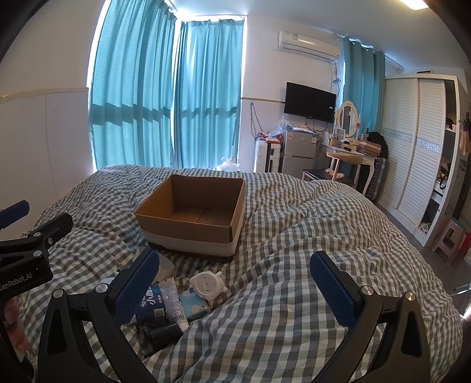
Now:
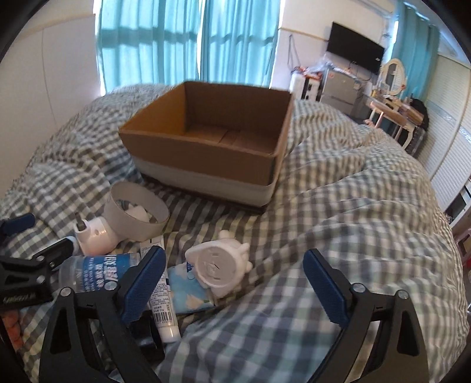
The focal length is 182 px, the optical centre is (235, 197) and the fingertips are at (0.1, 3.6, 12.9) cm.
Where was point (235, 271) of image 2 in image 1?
[215, 285]
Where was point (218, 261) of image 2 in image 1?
[207, 280]
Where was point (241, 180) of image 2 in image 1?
[214, 241]
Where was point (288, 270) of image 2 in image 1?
[246, 285]
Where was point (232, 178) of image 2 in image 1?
[209, 241]
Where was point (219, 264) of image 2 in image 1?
[207, 282]
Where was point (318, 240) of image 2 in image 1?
[262, 268]
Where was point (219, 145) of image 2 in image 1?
[198, 222]
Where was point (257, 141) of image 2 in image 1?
[223, 216]
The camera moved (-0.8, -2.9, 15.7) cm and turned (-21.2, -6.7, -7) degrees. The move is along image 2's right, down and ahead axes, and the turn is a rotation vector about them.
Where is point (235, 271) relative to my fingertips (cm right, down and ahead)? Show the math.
Same point in image 1: (215, 285)
Lens distortion: too large to triangulate
Depth by eye: about 13.7 cm
Right of the camera: about -0.1 cm
Down from the camera: about 5.9 cm
From the fingertips = (right, down, depth) - fingertips = (-0.1, 5.9, 13.7) - (0.1, 3.6, 12.9) = (-0.2, 2.3, 0.8) cm
Is that point where the fingertips would close? no
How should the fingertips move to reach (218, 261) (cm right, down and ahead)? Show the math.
Same point in image 1: (207, 280)
Lens distortion: too large to triangulate
Depth by eye: about 14.0 cm
Right of the camera: about -1.4 cm
Down from the camera: about 5.1 cm
From the fingertips = (right, down, depth) - fingertips = (-1.4, 5.1, 14.0) - (0.1, 3.6, 12.9) = (-1.5, 1.5, 1.1) cm
Is that point where the fingertips would close? maybe
